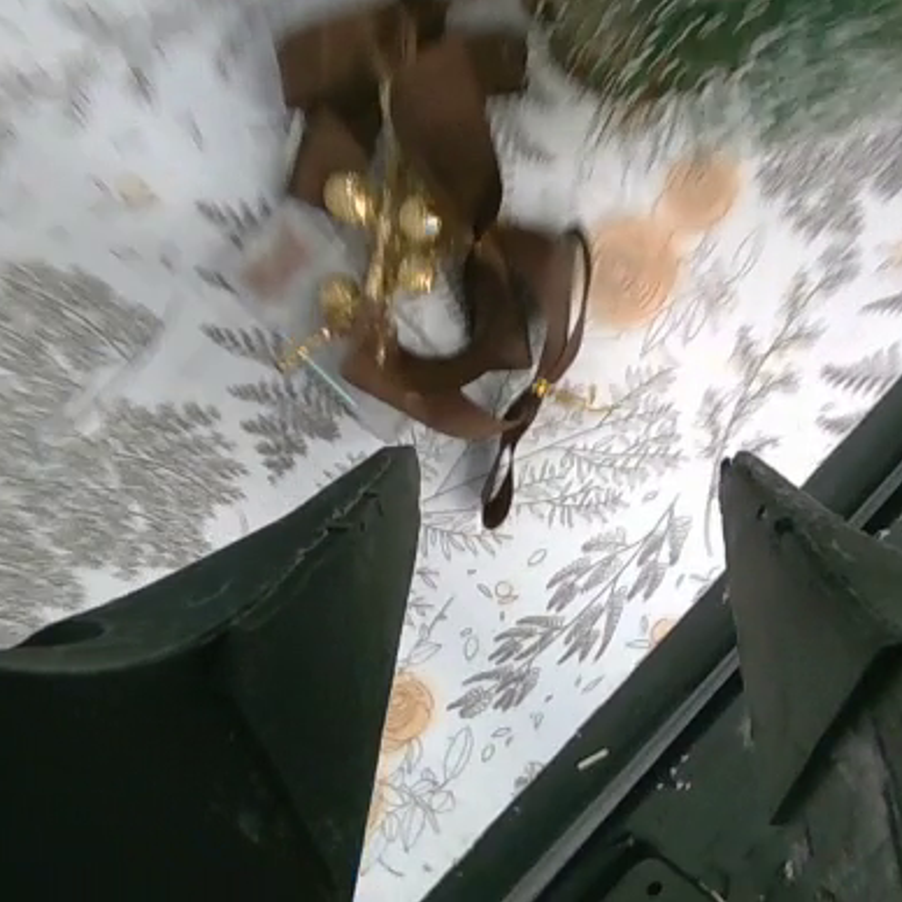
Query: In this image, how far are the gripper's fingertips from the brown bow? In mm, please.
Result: 155 millimetres
